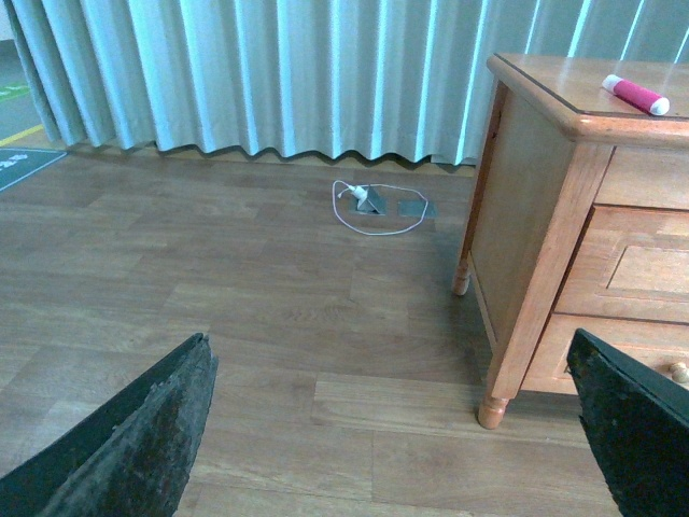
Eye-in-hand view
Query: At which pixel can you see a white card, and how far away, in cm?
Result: This photo doesn't show any white card.
Query: Can you tell if the point at (348, 125) is more than 400 centimeters away from the camera? True or false?
Result: False.
Query: Looking at this photo, would you say the point at (359, 68) is nearer to the camera than the wooden floor at (215, 281)? True or false?
Result: False.
